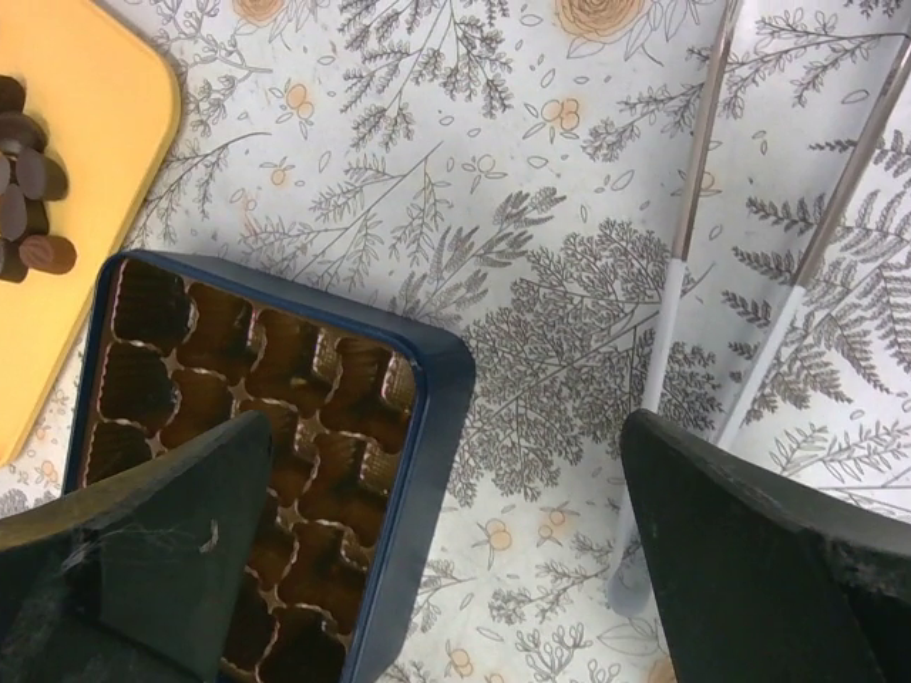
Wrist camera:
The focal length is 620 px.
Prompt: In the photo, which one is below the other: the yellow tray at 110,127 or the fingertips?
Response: the fingertips

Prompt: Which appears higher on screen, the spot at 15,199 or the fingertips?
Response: the spot at 15,199

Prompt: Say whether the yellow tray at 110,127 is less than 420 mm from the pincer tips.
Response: yep

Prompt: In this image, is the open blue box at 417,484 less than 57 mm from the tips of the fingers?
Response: nope

